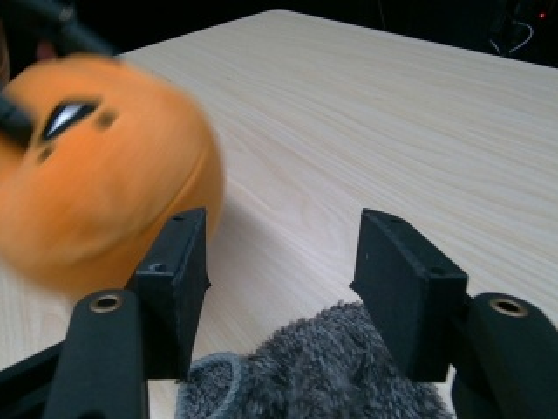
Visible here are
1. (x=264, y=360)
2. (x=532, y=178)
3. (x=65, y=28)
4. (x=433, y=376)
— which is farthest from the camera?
(x=532, y=178)

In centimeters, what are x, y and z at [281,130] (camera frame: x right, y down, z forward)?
(0.2, -7.5, 36.2)

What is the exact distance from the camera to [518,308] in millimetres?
71

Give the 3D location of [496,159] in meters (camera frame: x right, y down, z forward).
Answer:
(0.167, -0.039, 0.308)

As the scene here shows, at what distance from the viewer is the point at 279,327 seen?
0.203m

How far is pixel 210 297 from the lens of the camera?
0.218m

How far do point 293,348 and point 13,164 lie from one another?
13.7cm

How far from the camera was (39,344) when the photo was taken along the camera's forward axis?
0.198m

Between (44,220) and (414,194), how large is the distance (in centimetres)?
23.5

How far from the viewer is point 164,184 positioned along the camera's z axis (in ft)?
0.500

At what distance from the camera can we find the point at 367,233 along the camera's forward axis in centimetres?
9.9

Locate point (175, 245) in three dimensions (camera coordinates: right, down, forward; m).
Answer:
(-0.022, 0.007, 0.078)

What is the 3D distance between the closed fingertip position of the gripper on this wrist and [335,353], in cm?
6.7

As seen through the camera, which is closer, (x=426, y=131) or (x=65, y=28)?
(x=65, y=28)

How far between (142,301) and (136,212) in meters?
0.087

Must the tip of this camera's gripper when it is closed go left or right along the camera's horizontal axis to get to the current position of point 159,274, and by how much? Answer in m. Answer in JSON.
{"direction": "left", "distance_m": 0.020}

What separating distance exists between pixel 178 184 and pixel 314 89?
308 millimetres

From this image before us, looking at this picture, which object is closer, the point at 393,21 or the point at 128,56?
the point at 128,56

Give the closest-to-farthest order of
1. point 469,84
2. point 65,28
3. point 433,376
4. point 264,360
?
point 433,376, point 264,360, point 65,28, point 469,84

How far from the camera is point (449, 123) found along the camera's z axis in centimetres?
35.6

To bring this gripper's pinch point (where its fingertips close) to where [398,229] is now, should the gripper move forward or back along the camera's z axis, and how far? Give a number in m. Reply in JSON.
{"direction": "back", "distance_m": 0.022}

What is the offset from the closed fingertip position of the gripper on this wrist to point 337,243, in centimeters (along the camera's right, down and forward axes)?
(3.8, 1.5, 13.5)

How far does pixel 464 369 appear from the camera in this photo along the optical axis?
0.235 ft

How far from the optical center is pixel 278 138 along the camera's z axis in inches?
13.76

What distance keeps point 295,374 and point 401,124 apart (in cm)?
26.9

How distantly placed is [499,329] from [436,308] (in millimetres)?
12

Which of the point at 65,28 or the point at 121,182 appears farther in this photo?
the point at 65,28
